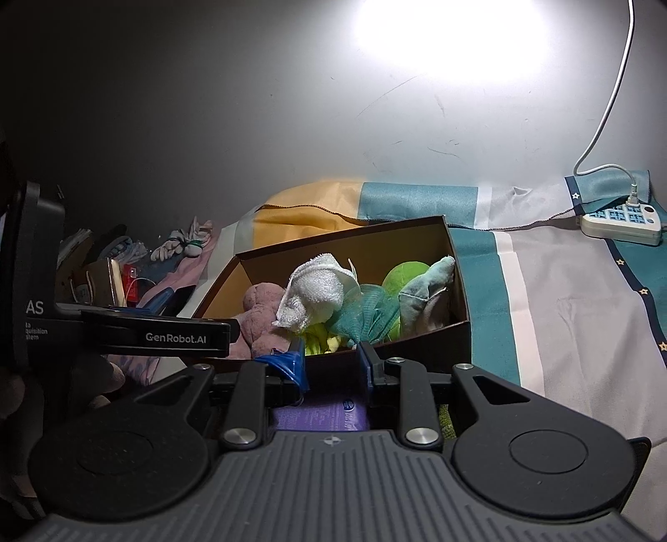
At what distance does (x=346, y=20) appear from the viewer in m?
0.448

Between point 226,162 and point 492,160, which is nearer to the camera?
point 492,160

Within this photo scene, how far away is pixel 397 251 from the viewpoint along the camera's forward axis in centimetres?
43.4

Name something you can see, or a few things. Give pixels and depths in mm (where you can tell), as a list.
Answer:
- brown cardboard box (459,267)
- pale blue plush (425,284): 275 mm
- green plush (402,271): 377 mm
- teal mesh sponge (367,313)
- pink plush bear (261,300): 390 mm
- striped sheet (563,300): 325 mm

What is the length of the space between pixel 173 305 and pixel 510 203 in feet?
2.469

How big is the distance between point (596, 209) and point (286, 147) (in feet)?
2.122

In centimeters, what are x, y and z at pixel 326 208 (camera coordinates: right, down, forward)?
(-1.6, -12.8, 63.0)

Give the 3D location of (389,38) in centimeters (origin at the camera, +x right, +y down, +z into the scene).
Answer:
(10.2, -42.7, 45.0)

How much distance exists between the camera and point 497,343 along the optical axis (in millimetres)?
325

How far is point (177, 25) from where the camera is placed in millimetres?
520

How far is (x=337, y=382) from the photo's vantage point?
0.902ft

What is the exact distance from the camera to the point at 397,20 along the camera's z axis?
42.2 centimetres

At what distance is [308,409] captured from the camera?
0.266m

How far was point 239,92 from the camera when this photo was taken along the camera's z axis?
1.974ft

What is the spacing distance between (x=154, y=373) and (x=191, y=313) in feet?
0.423

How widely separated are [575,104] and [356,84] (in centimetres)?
43.4

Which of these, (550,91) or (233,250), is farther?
(233,250)

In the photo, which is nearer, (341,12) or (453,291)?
(453,291)
